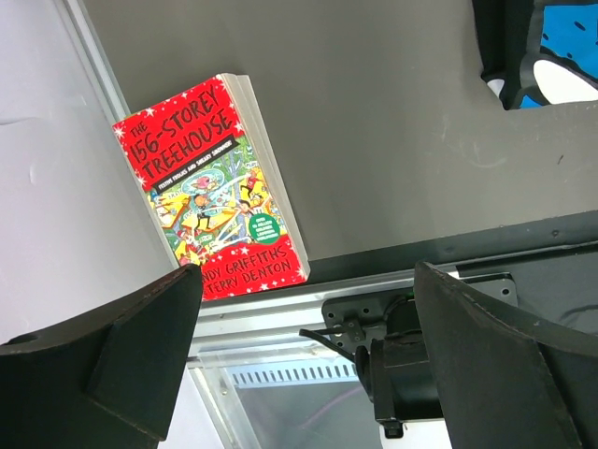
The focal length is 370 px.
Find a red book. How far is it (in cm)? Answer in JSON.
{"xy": [210, 187], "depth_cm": 34.0}
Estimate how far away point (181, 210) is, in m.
0.357
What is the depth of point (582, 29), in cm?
24.7
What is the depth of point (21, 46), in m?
0.358
